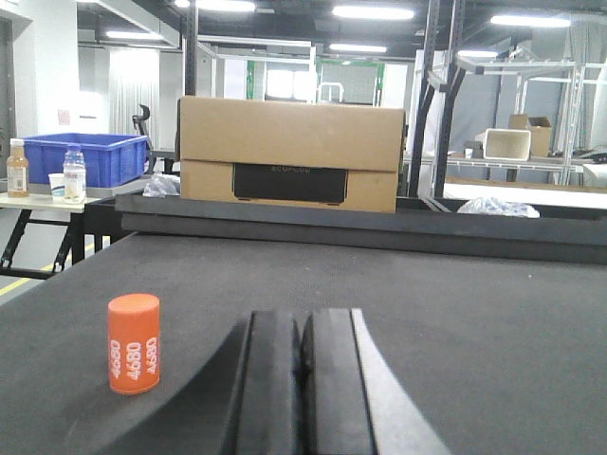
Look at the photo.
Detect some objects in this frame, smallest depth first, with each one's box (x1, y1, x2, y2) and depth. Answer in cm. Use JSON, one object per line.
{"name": "orange cylindrical battery", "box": [108, 294, 160, 394], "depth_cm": 40.9}
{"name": "brown cardboard box", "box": [180, 97, 404, 212], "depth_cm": 94.1}
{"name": "clear plastic bottle", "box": [64, 144, 86, 204], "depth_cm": 141.3}
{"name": "white paper cup", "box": [48, 173, 64, 202], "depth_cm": 147.0}
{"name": "clear plastic bottle", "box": [7, 138, 29, 197], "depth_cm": 147.9}
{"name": "blue plastic crate", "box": [25, 133, 147, 188], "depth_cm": 156.3}
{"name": "clear plastic bag", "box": [457, 197, 540, 218], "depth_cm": 163.7}

